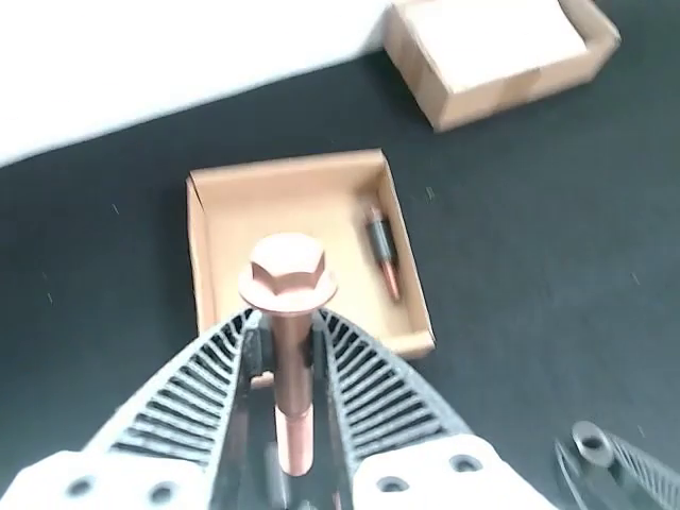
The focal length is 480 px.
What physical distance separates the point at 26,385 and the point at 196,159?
0.24 metres

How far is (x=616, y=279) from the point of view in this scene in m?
0.45

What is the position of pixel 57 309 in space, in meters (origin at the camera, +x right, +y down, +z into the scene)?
(-0.223, 0.051, 0.398)

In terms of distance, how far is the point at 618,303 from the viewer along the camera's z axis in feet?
1.44

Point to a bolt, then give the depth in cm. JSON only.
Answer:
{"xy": [288, 274], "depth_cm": 10.7}

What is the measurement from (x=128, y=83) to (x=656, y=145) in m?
0.55

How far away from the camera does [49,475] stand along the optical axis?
0.233ft

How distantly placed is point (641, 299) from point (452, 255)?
0.17 meters

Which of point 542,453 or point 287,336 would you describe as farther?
point 542,453

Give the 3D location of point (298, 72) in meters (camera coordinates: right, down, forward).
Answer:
(-0.034, -0.192, 0.532)

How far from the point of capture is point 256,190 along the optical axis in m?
0.44

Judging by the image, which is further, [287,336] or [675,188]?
[675,188]

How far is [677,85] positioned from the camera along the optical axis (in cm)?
57.0

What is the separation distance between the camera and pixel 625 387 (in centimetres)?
40.4

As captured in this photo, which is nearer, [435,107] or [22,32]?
[22,32]

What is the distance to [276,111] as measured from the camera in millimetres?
506

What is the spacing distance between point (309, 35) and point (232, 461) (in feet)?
1.59

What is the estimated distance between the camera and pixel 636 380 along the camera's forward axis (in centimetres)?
40.7
